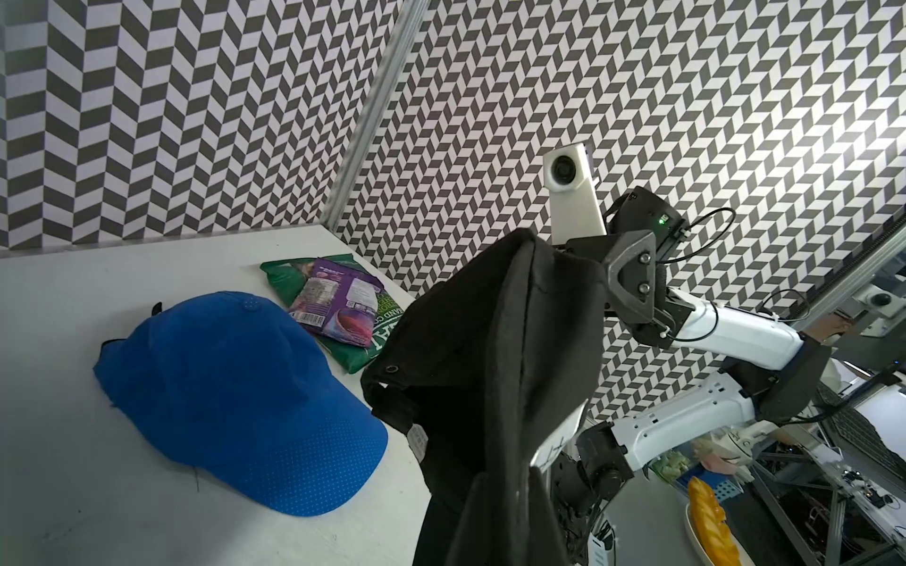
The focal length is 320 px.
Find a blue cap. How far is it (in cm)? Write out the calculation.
Position in the image: (218, 378)
Endpoints: (160, 313), (337, 506)
Apparent size = √((337 − 160)² + (506 − 313)²) = 262 px
True size ≈ 26.6 cm
Distance from the camera = focal length × true size / apparent size = 320 × 26.6 / 262 = 32.5 cm
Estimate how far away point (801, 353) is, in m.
0.411
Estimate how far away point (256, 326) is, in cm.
34.5
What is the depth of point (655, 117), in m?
0.617
